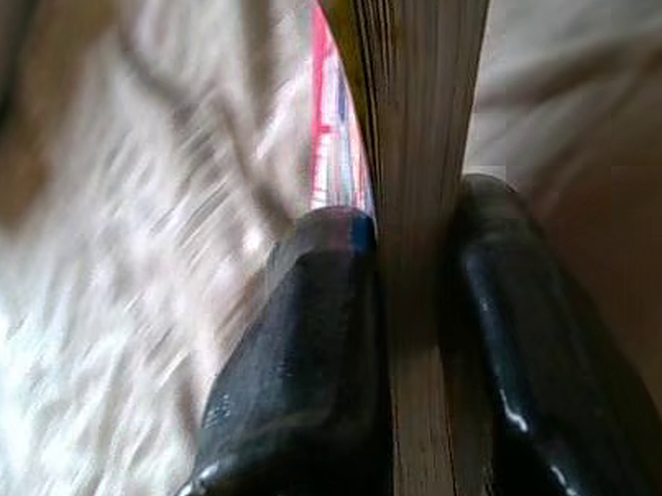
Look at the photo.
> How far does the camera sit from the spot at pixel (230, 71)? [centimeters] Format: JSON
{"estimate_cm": 34.5}
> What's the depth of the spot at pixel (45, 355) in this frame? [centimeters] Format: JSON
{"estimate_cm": 58.0}
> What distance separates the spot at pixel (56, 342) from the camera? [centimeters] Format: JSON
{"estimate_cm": 55.7}
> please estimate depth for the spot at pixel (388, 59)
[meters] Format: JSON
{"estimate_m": 0.077}
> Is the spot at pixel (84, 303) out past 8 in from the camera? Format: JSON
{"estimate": true}
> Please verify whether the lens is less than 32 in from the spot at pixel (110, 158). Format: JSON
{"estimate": true}
